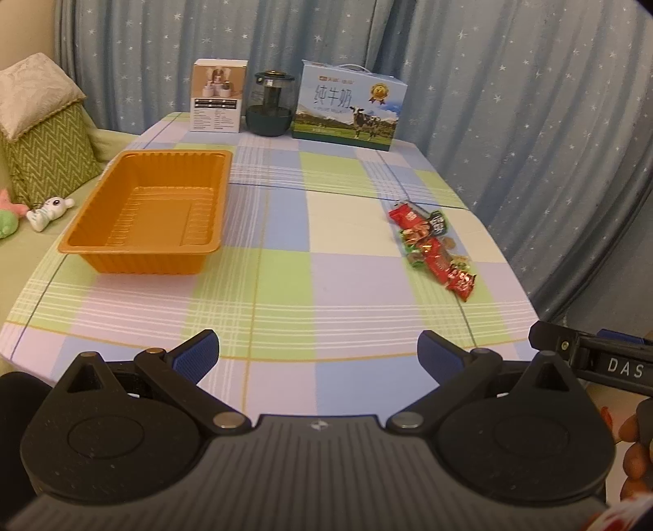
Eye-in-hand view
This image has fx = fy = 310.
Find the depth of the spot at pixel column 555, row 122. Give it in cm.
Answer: 78.3 centimeters
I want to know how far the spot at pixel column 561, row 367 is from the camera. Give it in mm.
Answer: 66 millimeters
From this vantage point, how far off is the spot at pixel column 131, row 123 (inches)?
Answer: 44.6 inches
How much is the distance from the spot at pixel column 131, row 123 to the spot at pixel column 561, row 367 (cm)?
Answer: 158.1 centimeters
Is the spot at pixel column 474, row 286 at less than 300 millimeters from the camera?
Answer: no
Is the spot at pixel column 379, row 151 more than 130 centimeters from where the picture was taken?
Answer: no
